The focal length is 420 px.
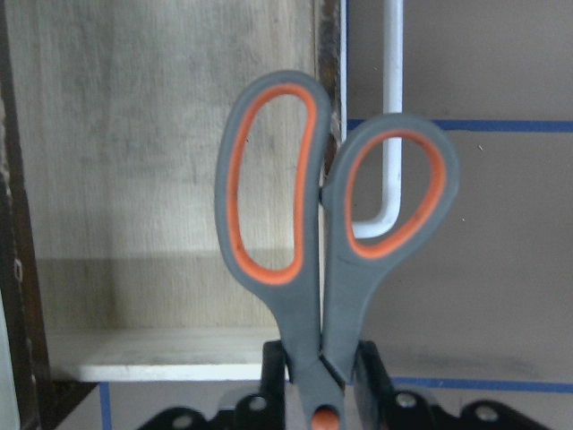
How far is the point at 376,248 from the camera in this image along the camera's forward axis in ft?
0.454

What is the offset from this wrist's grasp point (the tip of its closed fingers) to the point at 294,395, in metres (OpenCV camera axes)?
(-0.009, 0.023, 0.027)

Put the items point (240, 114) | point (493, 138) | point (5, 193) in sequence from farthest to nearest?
point (493, 138), point (5, 193), point (240, 114)

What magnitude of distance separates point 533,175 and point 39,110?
1.273 ft

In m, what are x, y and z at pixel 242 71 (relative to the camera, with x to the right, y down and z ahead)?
(-0.027, -0.088, 0.251)

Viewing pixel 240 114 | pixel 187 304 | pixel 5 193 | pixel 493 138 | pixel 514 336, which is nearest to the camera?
pixel 240 114

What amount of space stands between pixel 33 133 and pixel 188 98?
0.100m

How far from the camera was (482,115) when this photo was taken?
36.3cm

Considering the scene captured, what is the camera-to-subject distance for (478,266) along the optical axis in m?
0.382

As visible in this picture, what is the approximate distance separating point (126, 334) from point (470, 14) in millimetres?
368

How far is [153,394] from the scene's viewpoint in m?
0.425

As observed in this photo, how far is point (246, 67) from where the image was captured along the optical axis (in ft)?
0.823

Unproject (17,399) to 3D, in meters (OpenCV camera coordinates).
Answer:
(-0.124, 0.084, 0.189)

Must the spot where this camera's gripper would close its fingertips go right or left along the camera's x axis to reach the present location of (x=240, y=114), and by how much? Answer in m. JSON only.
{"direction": "left", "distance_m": 0.028}

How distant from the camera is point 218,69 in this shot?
251 mm

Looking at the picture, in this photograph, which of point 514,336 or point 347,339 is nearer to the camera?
point 347,339

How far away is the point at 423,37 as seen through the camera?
0.357 m

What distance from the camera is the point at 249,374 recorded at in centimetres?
22.8

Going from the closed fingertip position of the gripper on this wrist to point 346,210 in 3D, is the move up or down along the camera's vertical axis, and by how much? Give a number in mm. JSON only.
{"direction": "up", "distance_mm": 60}

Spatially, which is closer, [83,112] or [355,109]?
[83,112]

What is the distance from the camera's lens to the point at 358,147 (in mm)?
135

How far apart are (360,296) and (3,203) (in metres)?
0.157

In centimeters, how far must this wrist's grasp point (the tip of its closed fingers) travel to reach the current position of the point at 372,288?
4.3

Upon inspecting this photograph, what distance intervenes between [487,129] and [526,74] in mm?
55

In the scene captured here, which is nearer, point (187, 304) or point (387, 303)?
point (187, 304)

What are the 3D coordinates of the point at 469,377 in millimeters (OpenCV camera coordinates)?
(175, 155, 398)

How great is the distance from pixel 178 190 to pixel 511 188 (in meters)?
0.289
